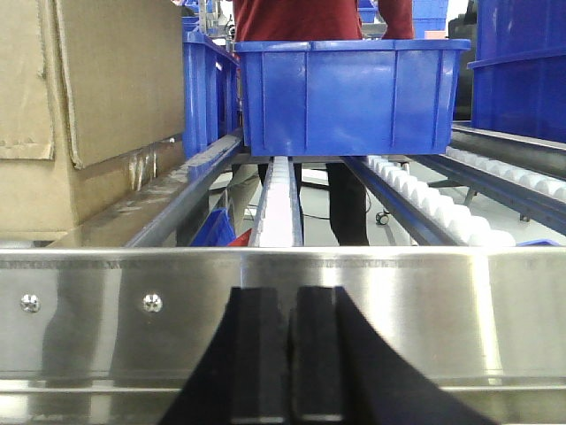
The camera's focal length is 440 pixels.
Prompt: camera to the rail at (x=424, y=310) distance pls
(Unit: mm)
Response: 212 mm.

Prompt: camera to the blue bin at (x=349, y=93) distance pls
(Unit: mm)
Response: 706 mm.

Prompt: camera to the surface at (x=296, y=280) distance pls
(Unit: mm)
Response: 225 mm.

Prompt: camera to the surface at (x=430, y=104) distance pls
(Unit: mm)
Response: 711 mm.

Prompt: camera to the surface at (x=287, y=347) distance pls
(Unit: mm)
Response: 95 mm.

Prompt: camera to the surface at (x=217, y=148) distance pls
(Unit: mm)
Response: 703 mm.

